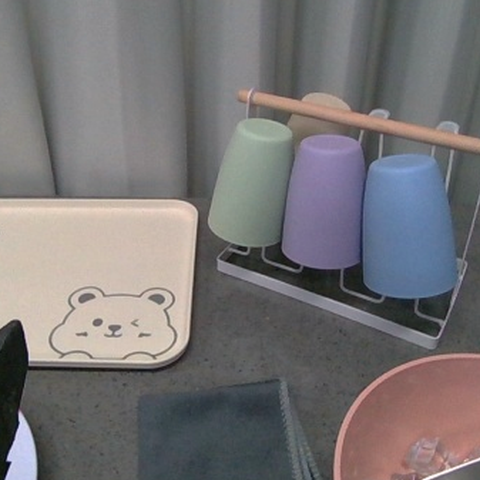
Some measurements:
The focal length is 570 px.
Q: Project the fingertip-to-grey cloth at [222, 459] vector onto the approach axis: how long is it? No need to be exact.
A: Approx. 18 centimetres.
